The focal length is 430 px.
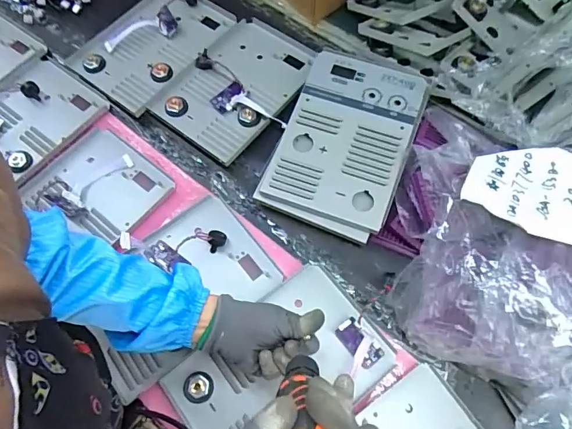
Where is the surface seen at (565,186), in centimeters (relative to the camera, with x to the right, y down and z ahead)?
(34.1, -3.4, 52.3)

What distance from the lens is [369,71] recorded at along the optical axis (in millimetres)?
675

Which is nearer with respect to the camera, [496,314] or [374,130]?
[496,314]

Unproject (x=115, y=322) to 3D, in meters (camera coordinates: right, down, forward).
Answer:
(-0.179, 0.114, 0.449)

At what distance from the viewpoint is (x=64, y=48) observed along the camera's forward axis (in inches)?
31.08

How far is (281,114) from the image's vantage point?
0.68 meters

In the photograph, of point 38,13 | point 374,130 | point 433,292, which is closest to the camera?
point 433,292

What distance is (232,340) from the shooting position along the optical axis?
47.1 cm

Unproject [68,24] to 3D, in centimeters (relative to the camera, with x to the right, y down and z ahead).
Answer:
(-40.5, -35.4, 79.7)

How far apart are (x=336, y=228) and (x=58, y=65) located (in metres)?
0.57

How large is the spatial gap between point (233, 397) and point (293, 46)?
0.58m

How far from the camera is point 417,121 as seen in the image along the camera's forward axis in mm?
657

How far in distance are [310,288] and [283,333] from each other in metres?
0.15

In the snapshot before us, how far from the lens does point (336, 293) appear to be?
0.62 m

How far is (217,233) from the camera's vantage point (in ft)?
2.07

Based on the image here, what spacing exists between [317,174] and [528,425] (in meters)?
0.39

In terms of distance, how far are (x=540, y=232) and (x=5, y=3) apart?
0.99 m

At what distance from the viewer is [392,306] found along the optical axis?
61.1 centimetres

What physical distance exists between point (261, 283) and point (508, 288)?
317 mm

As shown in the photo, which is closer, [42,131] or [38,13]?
[42,131]

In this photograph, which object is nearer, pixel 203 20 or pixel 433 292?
pixel 433 292

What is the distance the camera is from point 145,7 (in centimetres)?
76.8

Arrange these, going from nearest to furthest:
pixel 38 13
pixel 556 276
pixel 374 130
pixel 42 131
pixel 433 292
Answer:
1. pixel 556 276
2. pixel 433 292
3. pixel 374 130
4. pixel 42 131
5. pixel 38 13
